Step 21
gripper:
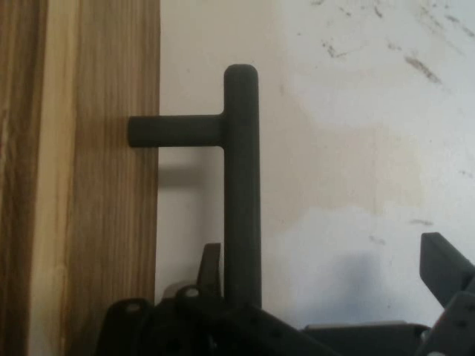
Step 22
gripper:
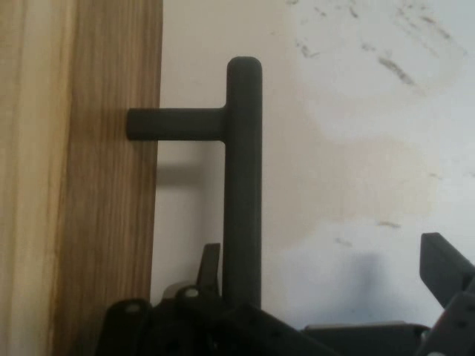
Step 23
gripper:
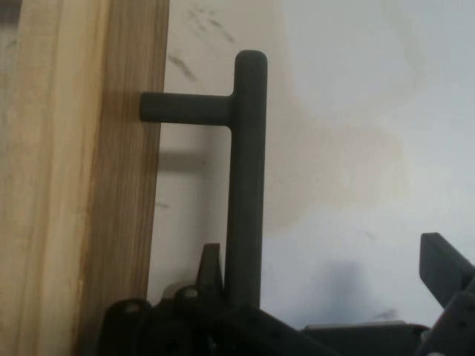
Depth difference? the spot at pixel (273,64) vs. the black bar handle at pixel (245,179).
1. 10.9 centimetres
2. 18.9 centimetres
1
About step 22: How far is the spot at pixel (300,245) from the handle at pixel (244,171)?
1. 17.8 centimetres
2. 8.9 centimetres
2
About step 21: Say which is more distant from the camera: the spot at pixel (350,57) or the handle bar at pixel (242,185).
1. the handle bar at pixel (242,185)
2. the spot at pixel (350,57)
2
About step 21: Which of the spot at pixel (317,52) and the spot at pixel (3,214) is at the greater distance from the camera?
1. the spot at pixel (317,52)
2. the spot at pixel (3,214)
1
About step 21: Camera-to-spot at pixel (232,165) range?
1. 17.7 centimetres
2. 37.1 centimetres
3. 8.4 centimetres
1
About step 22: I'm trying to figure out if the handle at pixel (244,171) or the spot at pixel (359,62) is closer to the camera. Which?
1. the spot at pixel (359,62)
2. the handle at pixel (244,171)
2
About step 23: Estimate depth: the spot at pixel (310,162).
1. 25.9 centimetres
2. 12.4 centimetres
1
